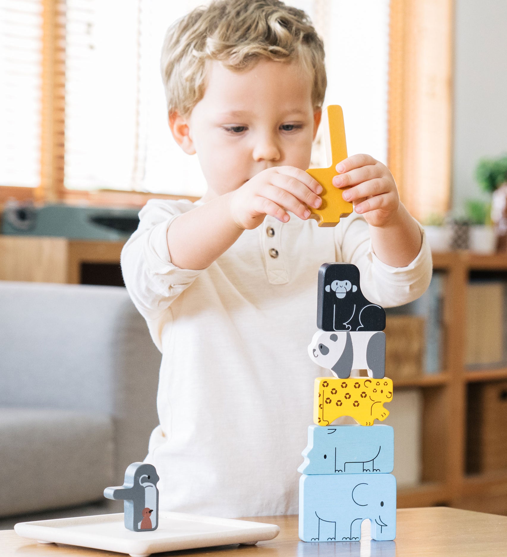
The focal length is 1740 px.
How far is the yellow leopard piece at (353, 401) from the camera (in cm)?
146.3
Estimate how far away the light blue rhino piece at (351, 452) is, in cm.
145.3
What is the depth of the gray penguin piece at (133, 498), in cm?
142.5
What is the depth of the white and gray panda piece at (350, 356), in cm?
146.3
